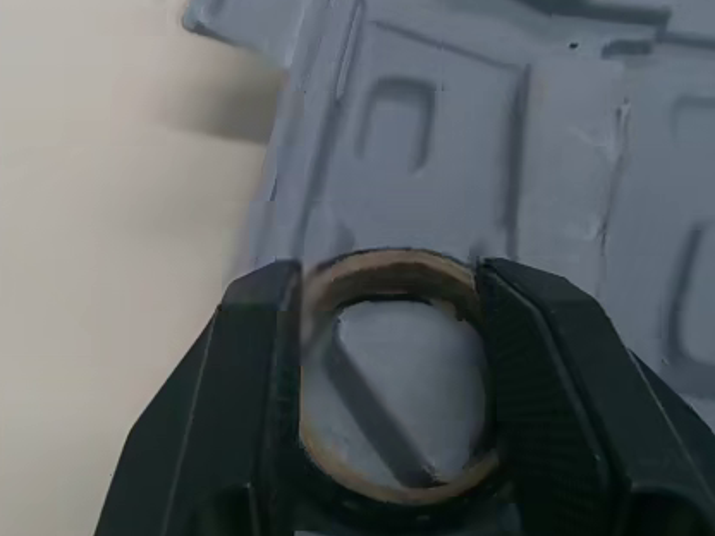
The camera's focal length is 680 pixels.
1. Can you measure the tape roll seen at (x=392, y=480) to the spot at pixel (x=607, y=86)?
Looks like 8.4 cm.
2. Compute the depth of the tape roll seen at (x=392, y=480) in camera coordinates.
Around 9.4 cm.
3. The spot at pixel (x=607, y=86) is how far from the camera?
The camera is 12.8 cm from the spot at pixel (x=607, y=86).
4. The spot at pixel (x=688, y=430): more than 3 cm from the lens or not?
Yes.
